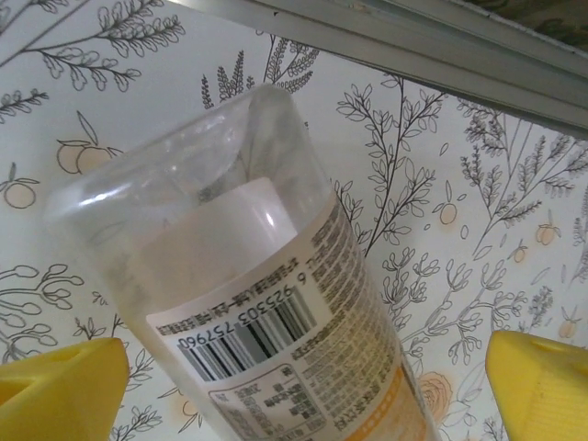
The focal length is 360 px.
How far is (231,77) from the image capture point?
0.109 metres

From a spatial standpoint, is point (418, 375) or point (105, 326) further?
point (418, 375)

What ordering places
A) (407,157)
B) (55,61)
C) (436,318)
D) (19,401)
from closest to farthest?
(19,401)
(55,61)
(407,157)
(436,318)

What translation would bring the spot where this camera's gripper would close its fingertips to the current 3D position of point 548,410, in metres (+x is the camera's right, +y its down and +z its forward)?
(0.049, 0.004, -0.022)

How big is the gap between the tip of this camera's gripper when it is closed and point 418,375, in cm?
10.1

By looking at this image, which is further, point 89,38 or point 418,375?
point 418,375

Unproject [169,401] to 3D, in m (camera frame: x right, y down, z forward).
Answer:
(-0.045, 0.064, 0.125)

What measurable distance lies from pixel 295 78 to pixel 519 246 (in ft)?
0.453

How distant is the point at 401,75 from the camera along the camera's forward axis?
0.130 metres

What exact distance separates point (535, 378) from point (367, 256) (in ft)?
0.241

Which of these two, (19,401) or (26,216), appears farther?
(26,216)

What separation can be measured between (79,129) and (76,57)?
0.060 ft

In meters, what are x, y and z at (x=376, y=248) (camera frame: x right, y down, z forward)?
(0.032, 0.011, 0.143)

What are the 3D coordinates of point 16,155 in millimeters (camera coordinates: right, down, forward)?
(-74, -17, 93)

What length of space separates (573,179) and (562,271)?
0.165ft

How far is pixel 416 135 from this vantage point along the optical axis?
138mm

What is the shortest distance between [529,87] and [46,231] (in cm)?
20.1

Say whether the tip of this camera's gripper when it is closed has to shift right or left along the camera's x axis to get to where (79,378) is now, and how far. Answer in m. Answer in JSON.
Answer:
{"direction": "left", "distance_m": 0.048}

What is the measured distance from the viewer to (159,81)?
0.334 feet

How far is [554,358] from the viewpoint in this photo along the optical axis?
74 mm

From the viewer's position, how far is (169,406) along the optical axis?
0.125 m

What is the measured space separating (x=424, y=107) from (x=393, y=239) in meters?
0.052

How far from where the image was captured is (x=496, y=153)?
0.510 feet

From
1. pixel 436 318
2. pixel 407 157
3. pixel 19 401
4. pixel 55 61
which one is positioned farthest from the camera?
pixel 436 318

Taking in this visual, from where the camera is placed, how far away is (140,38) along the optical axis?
3.85 inches

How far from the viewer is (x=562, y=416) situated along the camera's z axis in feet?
0.224

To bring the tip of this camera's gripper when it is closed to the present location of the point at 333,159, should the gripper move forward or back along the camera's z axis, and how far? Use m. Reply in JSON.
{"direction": "forward", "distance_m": 0.034}
